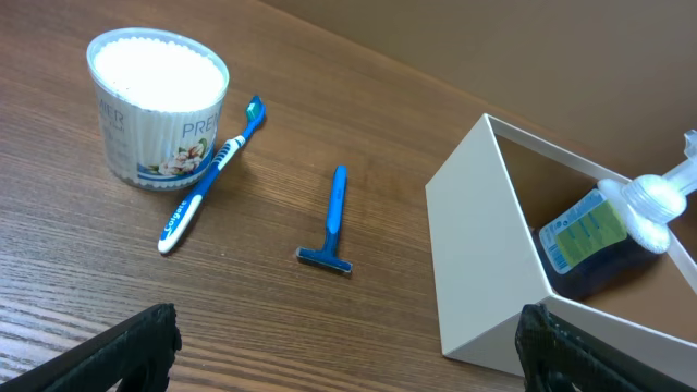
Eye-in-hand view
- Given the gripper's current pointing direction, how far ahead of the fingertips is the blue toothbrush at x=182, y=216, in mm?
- 140mm
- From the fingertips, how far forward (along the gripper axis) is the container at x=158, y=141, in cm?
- 14.3cm
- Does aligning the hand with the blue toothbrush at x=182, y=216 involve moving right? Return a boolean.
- false
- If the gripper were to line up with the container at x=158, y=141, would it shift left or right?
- left
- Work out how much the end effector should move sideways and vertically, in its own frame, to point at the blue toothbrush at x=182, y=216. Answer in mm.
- left 113mm; down 46mm
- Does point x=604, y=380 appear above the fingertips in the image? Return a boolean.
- false
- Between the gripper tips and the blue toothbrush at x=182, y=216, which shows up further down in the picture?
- the gripper tips
